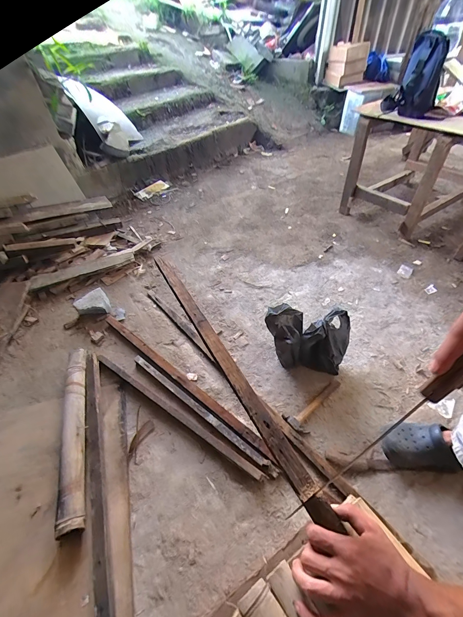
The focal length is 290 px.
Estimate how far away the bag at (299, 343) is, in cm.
102.2
